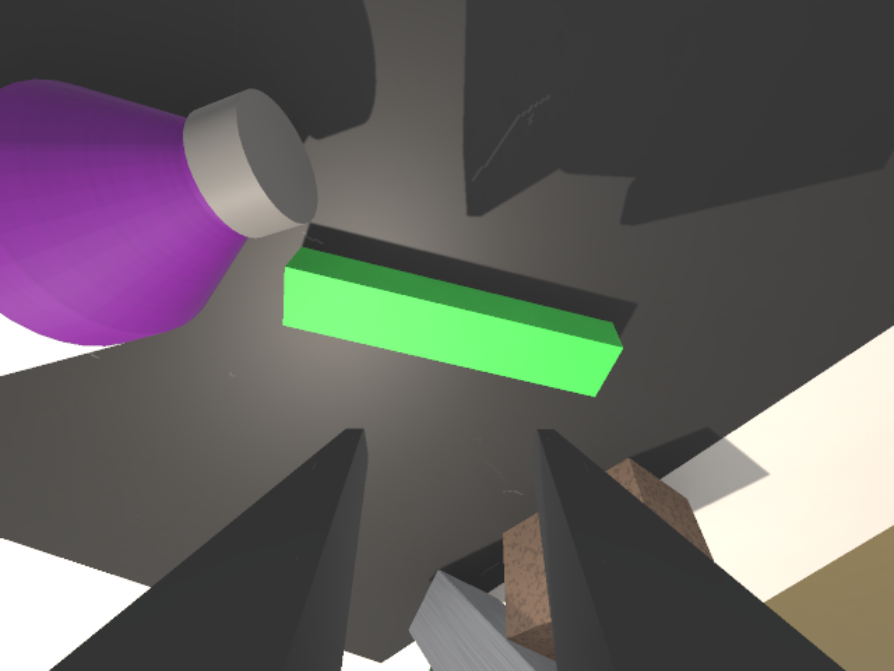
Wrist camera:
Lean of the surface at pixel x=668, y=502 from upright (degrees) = 0
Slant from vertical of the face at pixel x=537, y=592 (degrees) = 0
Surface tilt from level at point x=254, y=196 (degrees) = 14
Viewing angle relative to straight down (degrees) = 35
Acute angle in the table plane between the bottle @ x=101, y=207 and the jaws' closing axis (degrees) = 18
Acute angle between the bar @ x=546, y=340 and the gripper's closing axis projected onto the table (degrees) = 13
